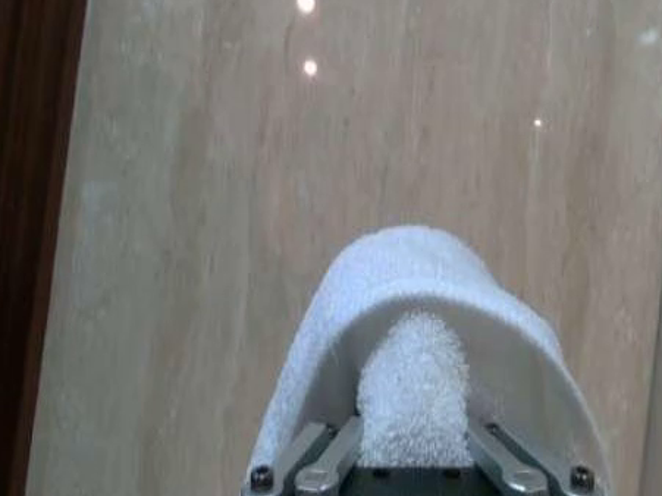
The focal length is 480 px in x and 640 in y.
> Of the towel at (413, 339) and the spot at pixel (257, 395), is the latter farther from the camera?
yes
> Of the spot at pixel (399, 297) and the spot at pixel (28, 480), is the latter farther from the camera?
yes
> Give me the depth of the spot at pixel (521, 148). (Unit: inches)
15.9 in
> What's the distance to the spot at pixel (181, 411) from the camera position (inches)?
15.4 in
> Along the viewing direction, how far away is the spot at pixel (220, 62) (inches)?
15.6 in
